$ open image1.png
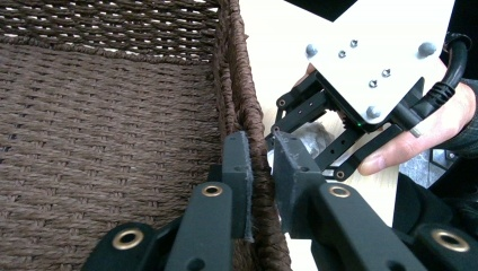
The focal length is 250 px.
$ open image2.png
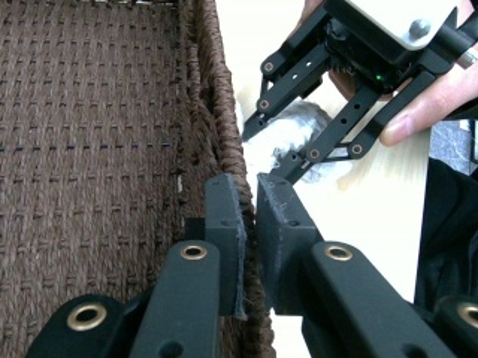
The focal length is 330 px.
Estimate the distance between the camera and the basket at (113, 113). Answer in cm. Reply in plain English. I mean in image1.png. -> That's 22.5 cm.
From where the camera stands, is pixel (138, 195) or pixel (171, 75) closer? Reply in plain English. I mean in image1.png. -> It looks like pixel (138, 195) is nearer.
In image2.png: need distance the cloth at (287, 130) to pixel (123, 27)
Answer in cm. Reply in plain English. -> About 20.3 cm apart.
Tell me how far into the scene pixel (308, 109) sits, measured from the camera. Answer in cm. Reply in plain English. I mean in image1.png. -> Approximately 18.8 cm.
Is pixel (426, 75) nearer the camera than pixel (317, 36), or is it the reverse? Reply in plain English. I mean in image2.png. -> Pixel (426, 75) is the nearer one.
